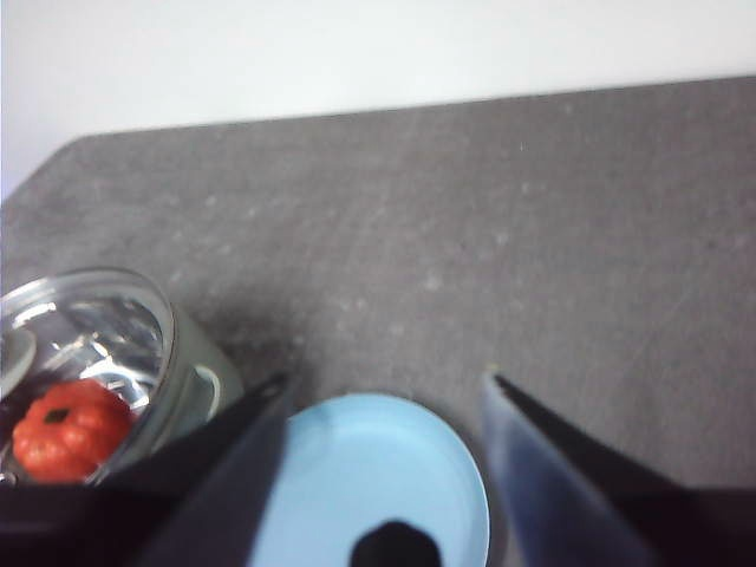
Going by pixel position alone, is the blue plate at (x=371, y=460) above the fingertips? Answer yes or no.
No.

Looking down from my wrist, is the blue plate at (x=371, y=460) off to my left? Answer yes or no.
Yes.

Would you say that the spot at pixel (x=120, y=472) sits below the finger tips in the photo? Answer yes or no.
Yes.

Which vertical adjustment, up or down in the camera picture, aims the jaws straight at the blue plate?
Down.

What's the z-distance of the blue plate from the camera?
Approx. 42.0 cm.

